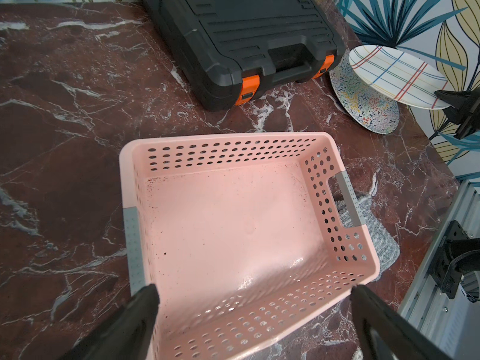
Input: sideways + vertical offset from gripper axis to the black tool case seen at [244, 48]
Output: 13 mm left; 118 mm up.
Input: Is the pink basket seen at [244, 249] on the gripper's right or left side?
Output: Left.
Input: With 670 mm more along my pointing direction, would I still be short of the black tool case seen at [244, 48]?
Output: No.
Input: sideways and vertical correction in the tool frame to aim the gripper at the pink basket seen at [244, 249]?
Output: 12 mm left; 132 mm down.
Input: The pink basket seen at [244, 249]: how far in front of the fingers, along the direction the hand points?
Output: About 159 mm.
